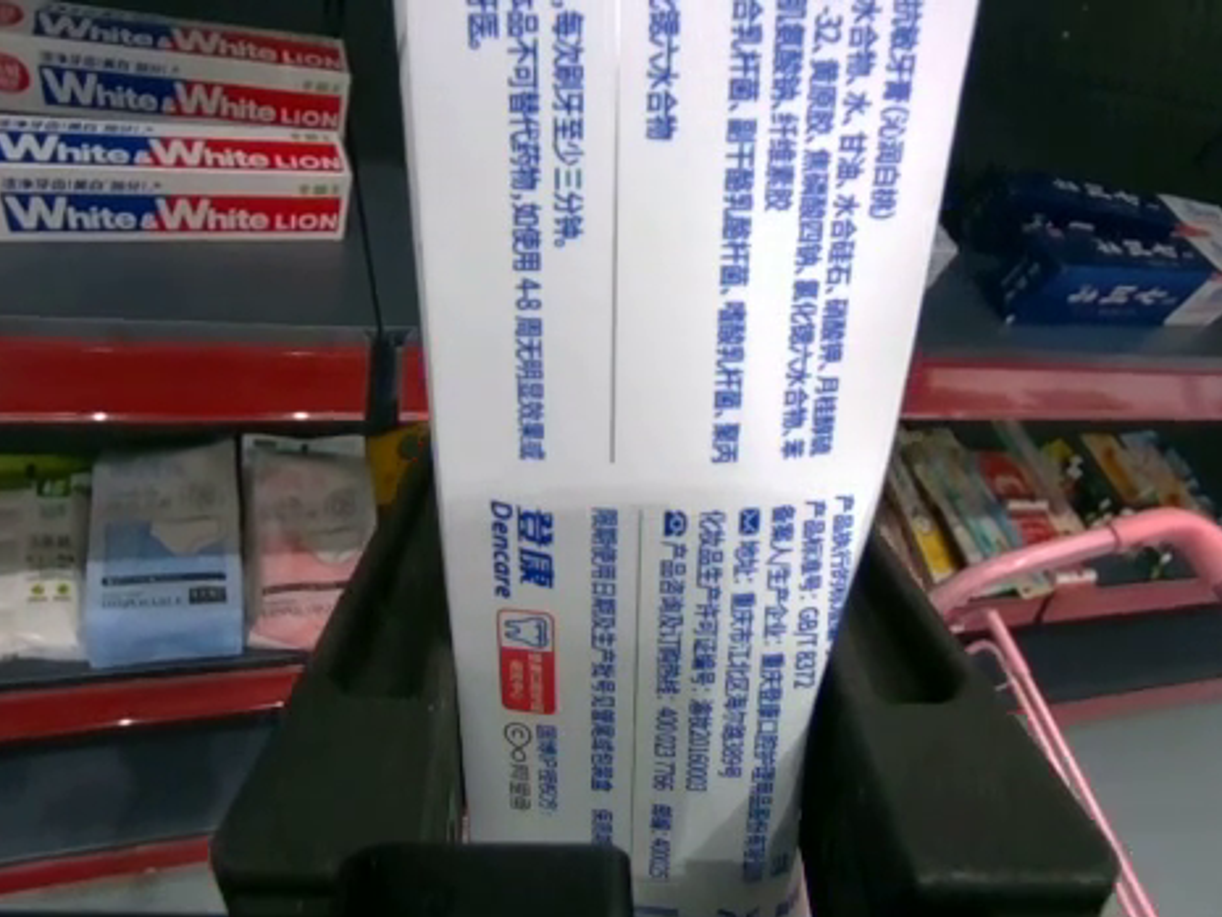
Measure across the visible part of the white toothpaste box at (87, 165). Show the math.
Real size ≈ 5.4 cm
Endpoints: (84, 237), (90, 119)
Size in pixels = √((90 − 84)² + (237 − 119)²) = 118 px
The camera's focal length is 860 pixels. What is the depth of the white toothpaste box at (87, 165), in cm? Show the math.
Depth = focal length × real size ÷ size in pixels = 860 × 5.4 ÷ 118 = 39.4 cm
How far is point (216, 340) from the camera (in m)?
0.396
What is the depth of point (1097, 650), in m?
1.479
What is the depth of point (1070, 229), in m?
0.598
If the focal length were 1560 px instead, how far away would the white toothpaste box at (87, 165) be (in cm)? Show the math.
Depth = focal length × real size ÷ size in pixels = 1560 × 5.4 ÷ 118 = 71.4 cm
